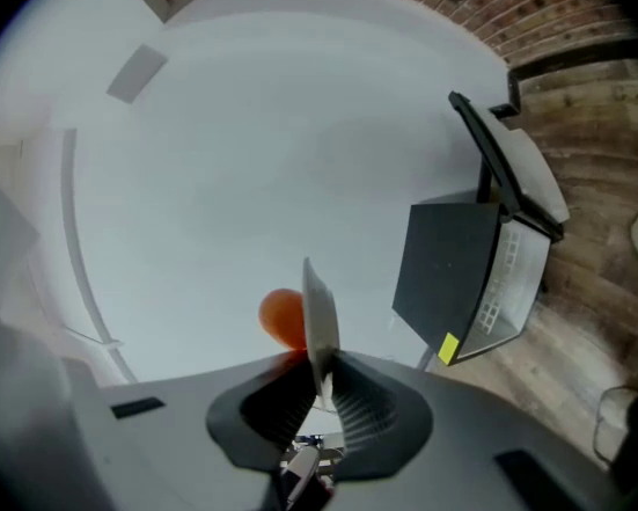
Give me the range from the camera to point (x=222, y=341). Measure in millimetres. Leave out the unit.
707
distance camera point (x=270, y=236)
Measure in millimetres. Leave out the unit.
593
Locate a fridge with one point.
(x=452, y=269)
